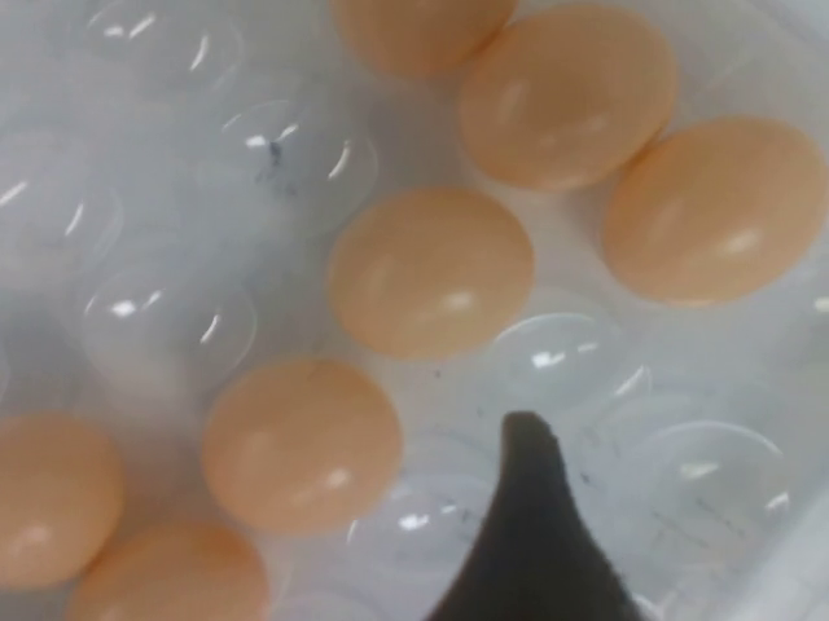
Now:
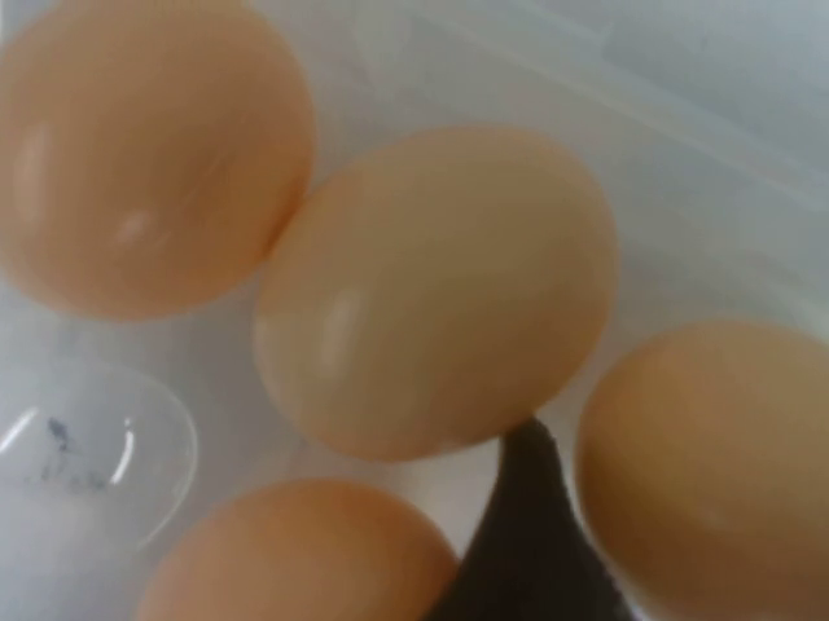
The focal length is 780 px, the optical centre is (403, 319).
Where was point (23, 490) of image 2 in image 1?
[243, 186]
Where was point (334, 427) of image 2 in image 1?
[484, 134]
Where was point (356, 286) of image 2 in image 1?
[517, 50]
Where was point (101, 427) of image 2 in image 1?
[304, 154]
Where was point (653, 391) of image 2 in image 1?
[666, 146]
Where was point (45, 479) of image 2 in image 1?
[260, 181]
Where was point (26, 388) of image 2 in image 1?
[262, 119]
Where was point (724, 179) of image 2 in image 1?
[722, 69]
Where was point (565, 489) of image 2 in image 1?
on the gripper
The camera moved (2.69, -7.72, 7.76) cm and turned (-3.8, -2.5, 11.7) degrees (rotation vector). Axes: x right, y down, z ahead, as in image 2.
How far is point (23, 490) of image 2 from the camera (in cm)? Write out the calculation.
Same point in image 1: (243, 186)
Lens distortion: small
Corrected for the turn = (243, 186) rotated by (3.8, 2.5, -11.7) degrees = (247, 166)
Shift in y = 166 − 490 = -324 px
Pixels from centre = 166 − 319 = -153 px
Depth = (focal length × move down − pixels from centre × move ahead) ÷ shift = (780 × (-7.72) − (-153) × 7.76) ÷ (-324) = (-6021.6 − (-1187.28)) ÷ (-324) = -4834.32 ÷ (-324) = 14.9 cm
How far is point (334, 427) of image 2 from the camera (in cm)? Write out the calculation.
Same point in image 1: (484, 134)
Lens distortion: small
Corrected for the turn = (484, 134) rotated by (3.8, 2.5, -11.7) degrees = (475, 61)
Shift in y = 61 − 427 = -366 px
Pixels from centre = 61 − 319 = -258 px
Depth = (focal length × move down − pixels from centre × move ahead) ÷ shift = (780 × (-7.72) − (-258) × 7.76) ÷ (-366) = (-6021.6 − (-2002.08)) ÷ (-366) = -4019.52 ÷ (-366) = 11.0 cm
